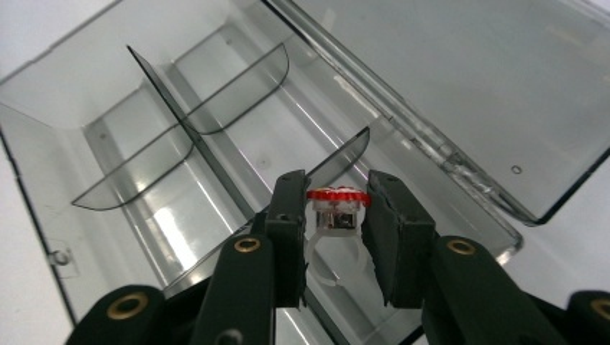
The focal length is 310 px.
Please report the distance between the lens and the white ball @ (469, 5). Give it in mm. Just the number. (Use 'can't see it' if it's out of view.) can't see it
Can the camera see the open box right now? Reply YES or NO. YES
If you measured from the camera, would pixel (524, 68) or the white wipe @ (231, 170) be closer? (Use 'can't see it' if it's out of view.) can't see it
What distance is pixel (32, 229) from the camera at? Give it in mm. Just the number. 168
So how far is pixel (461, 180) from pixel (348, 306)? Give it in mm. Just the number. 68
